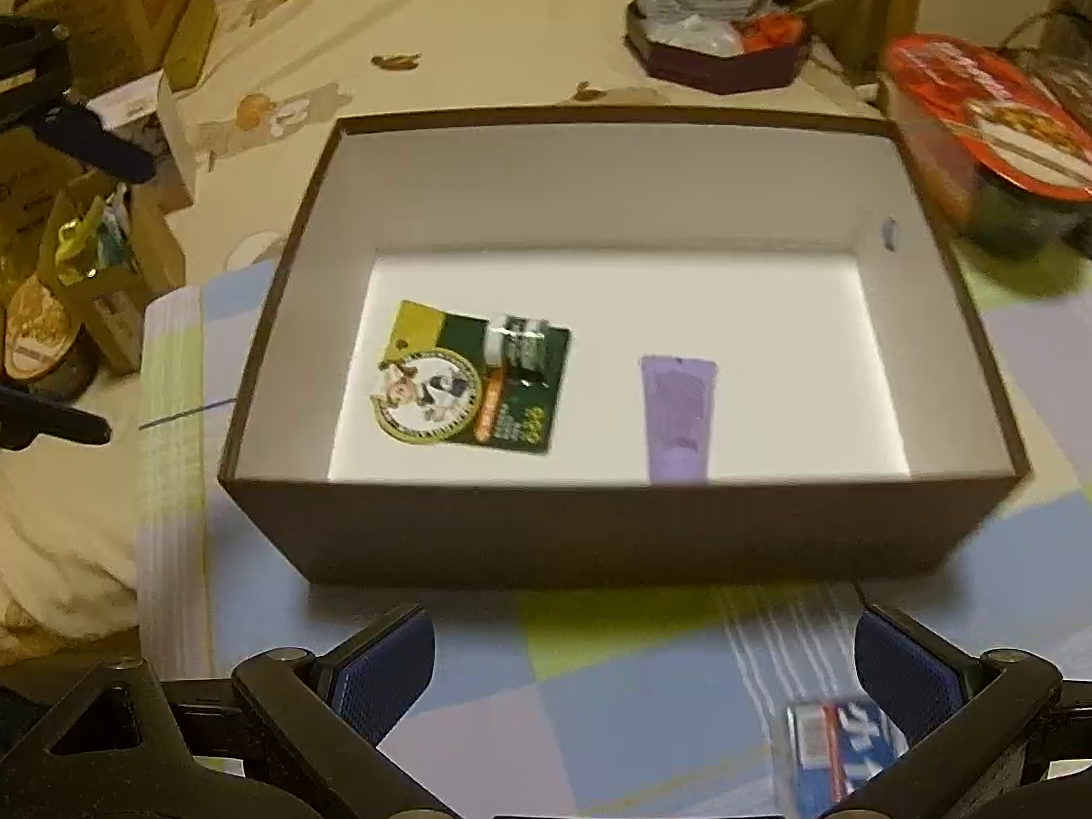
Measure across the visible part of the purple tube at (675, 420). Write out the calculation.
Physical size ≈ 3.6 cm
Edges: (645, 420), (711, 420)
Apparent size = 711 - 645 = 66 px
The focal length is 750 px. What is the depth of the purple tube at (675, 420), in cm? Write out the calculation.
Depth = focal length * physical size / apparent size = 750 * 3.6 / 66 = 40.9 cm
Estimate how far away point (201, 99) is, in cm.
109.8
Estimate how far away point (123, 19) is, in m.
0.879
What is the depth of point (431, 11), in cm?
122.9
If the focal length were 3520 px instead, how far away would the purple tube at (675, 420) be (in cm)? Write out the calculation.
Depth = focal length * physical size / apparent size = 3520 * 3.6 / 66 = 192.0 cm
